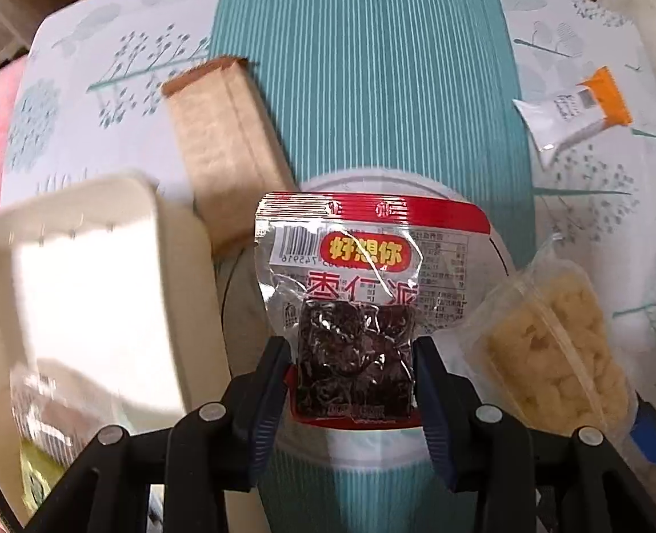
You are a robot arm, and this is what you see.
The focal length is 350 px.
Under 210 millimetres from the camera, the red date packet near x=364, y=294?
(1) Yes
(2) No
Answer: 1
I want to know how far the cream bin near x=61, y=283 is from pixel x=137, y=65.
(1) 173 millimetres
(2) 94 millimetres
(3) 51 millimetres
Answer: 1
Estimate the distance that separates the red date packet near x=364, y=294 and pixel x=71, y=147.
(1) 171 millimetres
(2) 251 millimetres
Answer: 2
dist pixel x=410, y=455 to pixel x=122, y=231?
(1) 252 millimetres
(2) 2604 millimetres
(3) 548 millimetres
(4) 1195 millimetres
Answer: 1
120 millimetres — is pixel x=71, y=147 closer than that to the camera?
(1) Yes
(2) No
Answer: 2
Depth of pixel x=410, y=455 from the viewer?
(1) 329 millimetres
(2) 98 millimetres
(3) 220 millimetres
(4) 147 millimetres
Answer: 3
